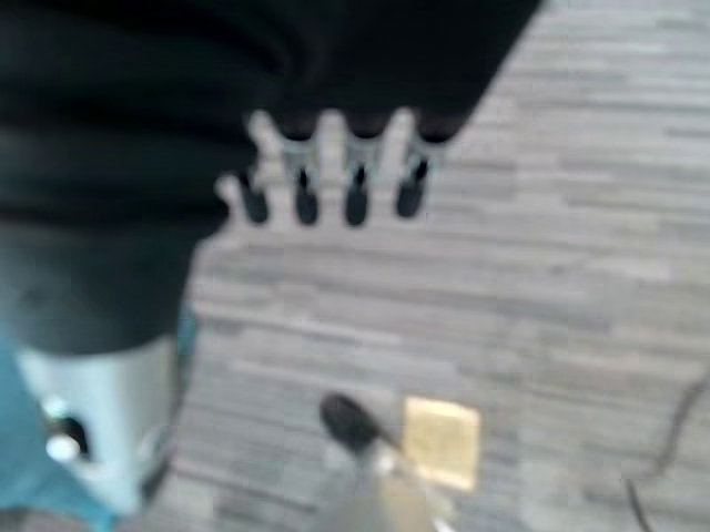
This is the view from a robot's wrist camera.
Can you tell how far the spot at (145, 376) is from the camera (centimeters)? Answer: 9.5 cm from the camera.
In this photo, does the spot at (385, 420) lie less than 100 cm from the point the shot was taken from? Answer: yes
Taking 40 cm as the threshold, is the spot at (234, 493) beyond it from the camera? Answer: yes
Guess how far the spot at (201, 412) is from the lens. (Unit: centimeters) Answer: Estimated at 65.8 cm.
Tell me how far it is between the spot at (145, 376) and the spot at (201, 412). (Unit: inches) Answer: The distance is about 25.1 in.
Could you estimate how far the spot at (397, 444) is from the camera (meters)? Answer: That's 0.596 m.
